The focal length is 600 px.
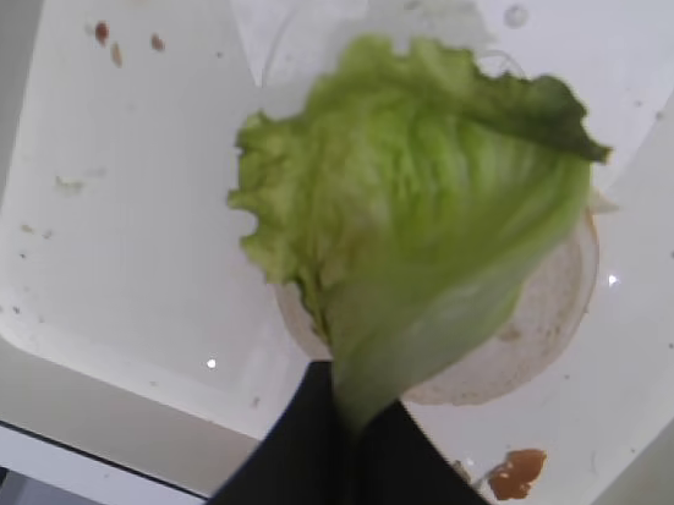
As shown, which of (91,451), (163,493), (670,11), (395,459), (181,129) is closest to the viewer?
(395,459)

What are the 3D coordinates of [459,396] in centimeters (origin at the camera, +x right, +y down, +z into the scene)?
(3.9, 4.6, 19.1)

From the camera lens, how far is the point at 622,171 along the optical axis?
168mm

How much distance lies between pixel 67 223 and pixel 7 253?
2.5 centimetres

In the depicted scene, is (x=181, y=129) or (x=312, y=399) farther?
(x=181, y=129)

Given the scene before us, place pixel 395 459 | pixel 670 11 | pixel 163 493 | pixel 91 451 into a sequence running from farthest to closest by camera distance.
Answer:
pixel 163 493 → pixel 91 451 → pixel 670 11 → pixel 395 459

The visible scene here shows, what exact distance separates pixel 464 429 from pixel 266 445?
0.14m

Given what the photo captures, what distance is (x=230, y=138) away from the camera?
0.572 feet

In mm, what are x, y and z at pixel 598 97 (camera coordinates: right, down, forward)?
(70, -42, 160)

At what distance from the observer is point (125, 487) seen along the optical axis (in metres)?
0.24

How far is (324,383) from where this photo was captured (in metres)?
0.11

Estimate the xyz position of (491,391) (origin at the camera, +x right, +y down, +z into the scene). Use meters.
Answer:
(0.048, 0.044, 0.188)

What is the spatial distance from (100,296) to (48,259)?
0.066ft

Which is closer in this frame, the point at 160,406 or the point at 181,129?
the point at 181,129

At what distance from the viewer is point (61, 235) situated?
194 mm

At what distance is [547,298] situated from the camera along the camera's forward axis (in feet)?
0.56

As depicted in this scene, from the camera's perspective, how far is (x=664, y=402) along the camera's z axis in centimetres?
20.2

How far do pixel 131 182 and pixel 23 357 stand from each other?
8.2 cm

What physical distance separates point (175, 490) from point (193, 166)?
0.423 ft

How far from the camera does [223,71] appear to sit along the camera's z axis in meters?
0.17

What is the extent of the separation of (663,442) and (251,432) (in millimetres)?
147

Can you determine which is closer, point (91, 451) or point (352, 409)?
point (352, 409)

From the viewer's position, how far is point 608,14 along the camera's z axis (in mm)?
151
